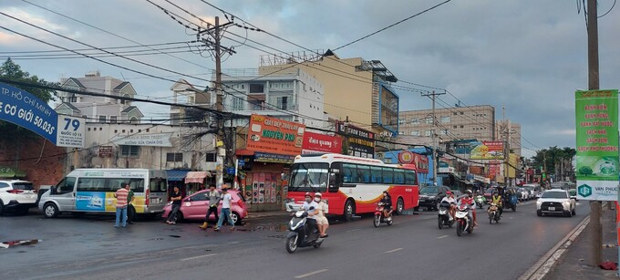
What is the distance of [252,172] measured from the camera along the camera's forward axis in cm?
3031

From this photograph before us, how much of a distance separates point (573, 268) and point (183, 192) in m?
23.6

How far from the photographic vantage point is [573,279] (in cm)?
952

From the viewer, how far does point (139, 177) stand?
2234 cm

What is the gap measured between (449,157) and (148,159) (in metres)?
55.6

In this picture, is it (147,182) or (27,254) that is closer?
(27,254)

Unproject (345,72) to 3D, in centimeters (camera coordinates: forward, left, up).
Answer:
(6588, -476, 915)

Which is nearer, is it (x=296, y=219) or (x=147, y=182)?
(x=296, y=219)

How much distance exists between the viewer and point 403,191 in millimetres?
29797

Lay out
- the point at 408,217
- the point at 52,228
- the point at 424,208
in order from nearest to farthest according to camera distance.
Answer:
the point at 52,228
the point at 408,217
the point at 424,208

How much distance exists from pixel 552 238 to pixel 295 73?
40694 millimetres

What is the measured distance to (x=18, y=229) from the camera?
57.1 feet

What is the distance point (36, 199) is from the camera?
2441cm

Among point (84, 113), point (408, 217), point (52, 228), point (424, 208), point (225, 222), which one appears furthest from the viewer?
point (84, 113)

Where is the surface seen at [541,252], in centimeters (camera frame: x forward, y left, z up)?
(1357, -646, -313)

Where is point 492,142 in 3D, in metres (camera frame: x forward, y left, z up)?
(64.12, -24.13, -0.36)

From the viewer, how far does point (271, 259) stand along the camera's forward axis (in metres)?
11.3

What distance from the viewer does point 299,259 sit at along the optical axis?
1147 cm

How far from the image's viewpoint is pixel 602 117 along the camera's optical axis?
1061 centimetres

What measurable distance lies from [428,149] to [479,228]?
108 ft

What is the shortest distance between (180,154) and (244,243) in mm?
17809

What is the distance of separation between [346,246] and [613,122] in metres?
7.36

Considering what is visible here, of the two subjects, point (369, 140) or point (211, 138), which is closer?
point (211, 138)
